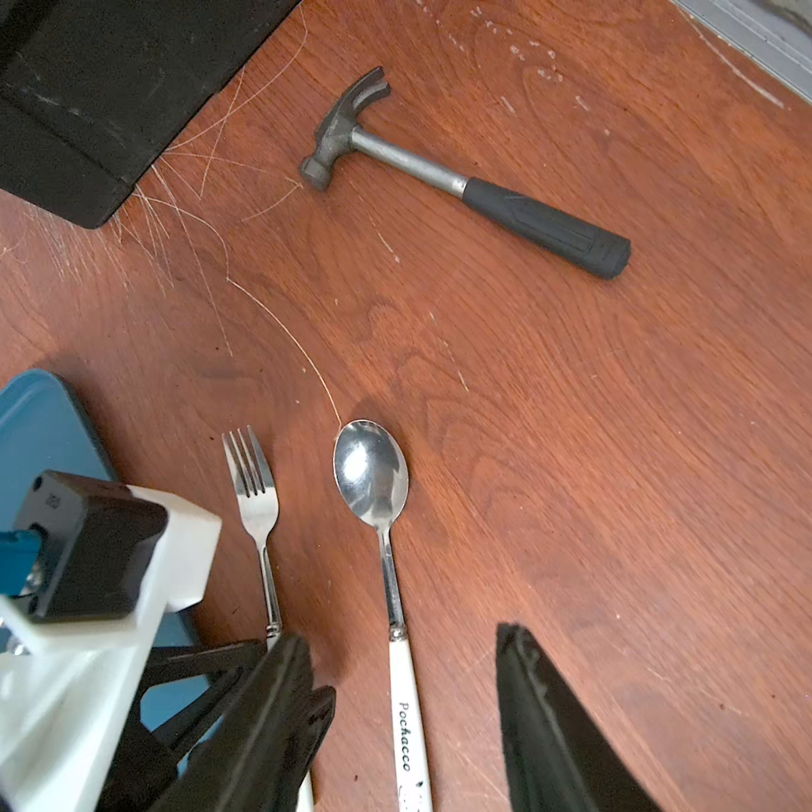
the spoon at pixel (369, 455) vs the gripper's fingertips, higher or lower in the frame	higher
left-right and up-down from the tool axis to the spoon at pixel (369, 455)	left by 2.2 centimeters, down by 2.8 centimeters
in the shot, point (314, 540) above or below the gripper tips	above
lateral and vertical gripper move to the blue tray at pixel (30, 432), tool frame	left by 24.8 centimeters, down by 6.0 centimeters
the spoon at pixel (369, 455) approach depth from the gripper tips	11.7 centimeters
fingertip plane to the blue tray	18.9 centimeters
